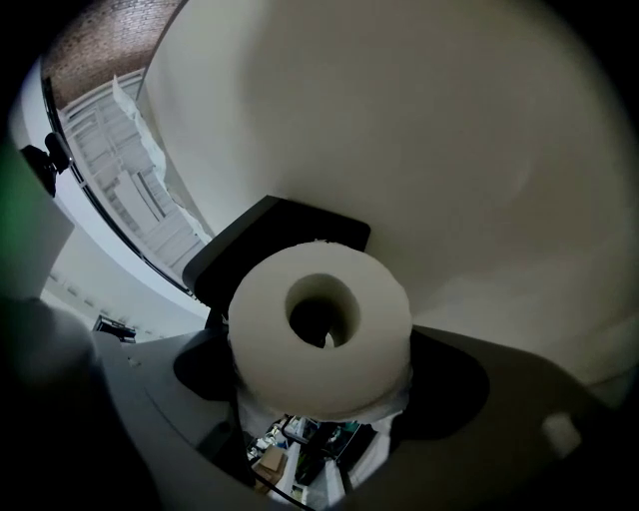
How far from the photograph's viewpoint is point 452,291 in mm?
102

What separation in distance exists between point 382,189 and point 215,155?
0.189 m

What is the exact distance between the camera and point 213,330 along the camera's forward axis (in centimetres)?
7.9

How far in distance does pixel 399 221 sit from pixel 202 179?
0.298 metres

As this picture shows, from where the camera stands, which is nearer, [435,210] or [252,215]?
[435,210]

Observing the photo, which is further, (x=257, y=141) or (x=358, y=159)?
(x=257, y=141)

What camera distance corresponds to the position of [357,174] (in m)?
0.086

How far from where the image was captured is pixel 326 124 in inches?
2.83

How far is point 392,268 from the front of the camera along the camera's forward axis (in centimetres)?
12.6

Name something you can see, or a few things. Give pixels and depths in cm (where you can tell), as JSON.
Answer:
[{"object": "roll", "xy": [319, 330]}, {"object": "holder", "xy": [262, 243], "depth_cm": 11.3}]

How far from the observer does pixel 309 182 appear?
0.109 meters

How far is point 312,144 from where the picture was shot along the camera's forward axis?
8.6cm

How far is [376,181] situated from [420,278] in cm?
9.1

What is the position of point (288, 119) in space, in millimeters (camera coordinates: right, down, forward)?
(-21, -85, 79)

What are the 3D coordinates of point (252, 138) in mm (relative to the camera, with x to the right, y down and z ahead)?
(-56, -92, 102)

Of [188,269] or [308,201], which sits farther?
[308,201]

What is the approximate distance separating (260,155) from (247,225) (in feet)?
0.205

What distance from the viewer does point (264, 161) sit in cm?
11.5
